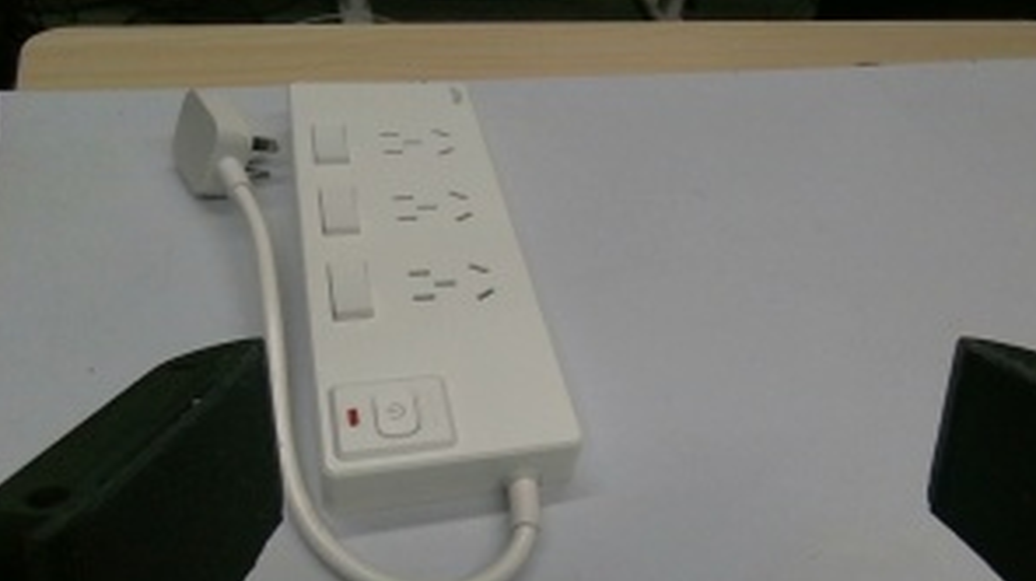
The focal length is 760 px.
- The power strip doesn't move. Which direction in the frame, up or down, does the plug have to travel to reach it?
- Down.
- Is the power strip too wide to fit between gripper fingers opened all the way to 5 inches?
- No.
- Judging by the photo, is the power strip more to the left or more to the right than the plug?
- Right.
